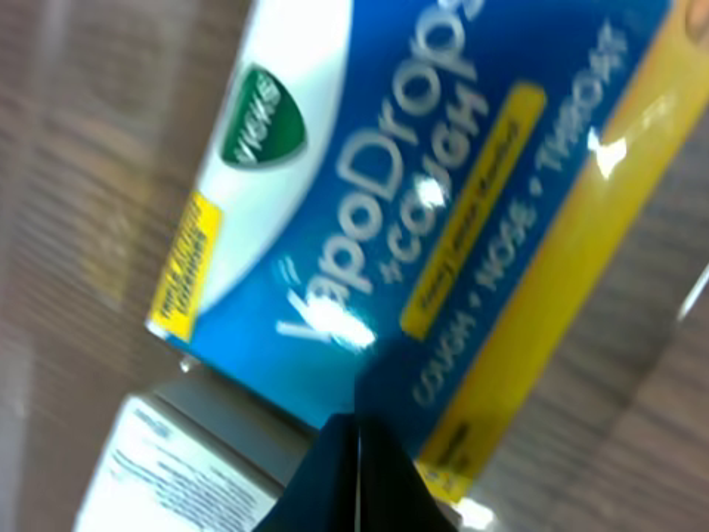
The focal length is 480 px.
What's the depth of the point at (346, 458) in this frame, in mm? roughly 75 mm
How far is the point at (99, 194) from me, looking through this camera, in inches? roughly 5.7 in
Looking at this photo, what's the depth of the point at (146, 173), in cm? roughly 14.1 cm
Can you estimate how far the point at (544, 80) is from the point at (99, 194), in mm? roughly 129 mm
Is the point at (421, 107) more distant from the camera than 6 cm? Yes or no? yes
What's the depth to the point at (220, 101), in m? roughly 0.131 m
